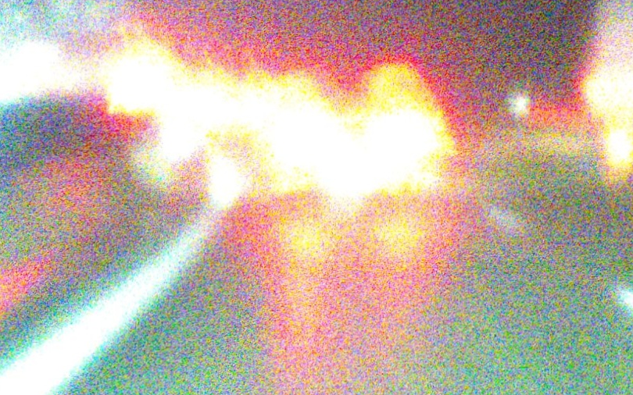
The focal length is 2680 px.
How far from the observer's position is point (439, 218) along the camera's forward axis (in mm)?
34574

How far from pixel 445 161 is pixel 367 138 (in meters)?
1.05

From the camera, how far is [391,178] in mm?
34288

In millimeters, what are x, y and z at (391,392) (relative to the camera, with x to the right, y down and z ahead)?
(392, 1024, 14160)

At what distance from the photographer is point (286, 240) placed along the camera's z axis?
34455 millimetres

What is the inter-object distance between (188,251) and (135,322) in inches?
299

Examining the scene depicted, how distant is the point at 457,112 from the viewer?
3442cm

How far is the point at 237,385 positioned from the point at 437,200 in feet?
67.4

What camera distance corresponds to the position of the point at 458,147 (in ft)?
113

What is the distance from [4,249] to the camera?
70.9ft

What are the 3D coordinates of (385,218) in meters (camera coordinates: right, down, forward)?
(0.90, 0.27, 34.55)

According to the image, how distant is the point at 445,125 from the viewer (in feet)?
113

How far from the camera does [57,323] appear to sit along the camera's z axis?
17895 millimetres

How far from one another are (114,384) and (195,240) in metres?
13.9

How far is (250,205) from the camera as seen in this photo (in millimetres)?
34309

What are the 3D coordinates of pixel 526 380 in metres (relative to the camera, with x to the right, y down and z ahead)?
(1.15, 1.00, 14.61)

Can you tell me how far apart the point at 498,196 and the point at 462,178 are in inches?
20.6

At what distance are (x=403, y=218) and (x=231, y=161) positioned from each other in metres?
2.33

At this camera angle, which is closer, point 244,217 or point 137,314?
point 137,314
